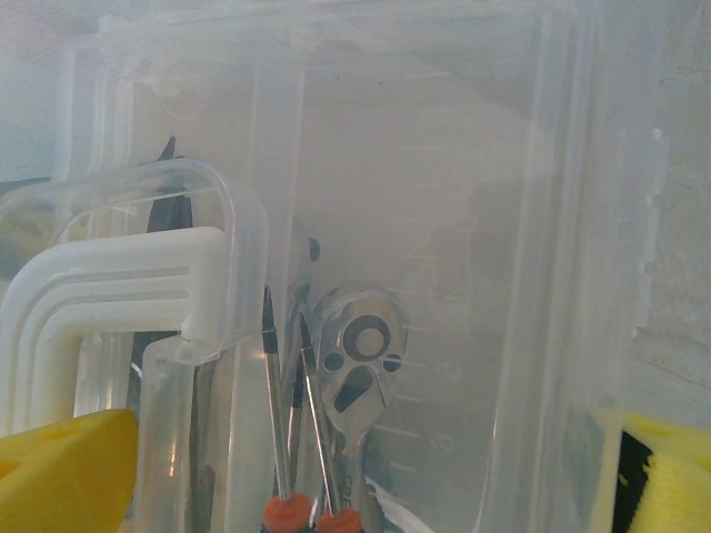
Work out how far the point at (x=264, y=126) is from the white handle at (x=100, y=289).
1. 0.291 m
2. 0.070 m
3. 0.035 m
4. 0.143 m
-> 4.
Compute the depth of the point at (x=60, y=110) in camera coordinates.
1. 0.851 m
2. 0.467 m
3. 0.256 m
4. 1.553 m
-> 3.
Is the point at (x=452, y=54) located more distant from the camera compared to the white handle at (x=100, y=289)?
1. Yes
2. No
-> 1.
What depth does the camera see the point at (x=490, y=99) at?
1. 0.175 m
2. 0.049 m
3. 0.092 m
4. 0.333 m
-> 1.
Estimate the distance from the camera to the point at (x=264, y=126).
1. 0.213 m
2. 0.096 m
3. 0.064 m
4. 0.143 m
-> 1.
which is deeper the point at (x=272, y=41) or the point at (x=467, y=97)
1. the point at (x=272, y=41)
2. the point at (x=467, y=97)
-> 1.
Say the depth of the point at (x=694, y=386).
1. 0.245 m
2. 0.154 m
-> 2.
